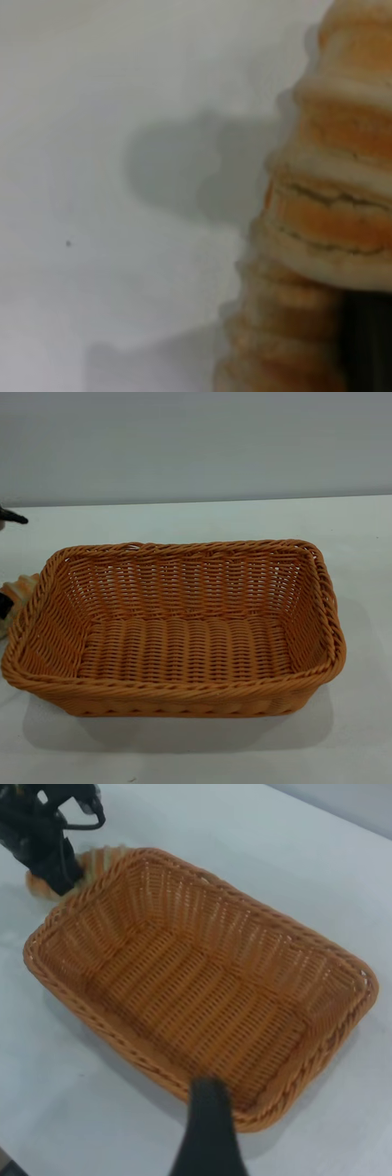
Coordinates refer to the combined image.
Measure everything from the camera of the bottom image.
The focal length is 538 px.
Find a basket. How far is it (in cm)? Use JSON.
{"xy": [201, 976], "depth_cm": 57.9}
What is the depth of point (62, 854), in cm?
58.0
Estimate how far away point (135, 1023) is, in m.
0.56
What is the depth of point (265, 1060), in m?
0.52
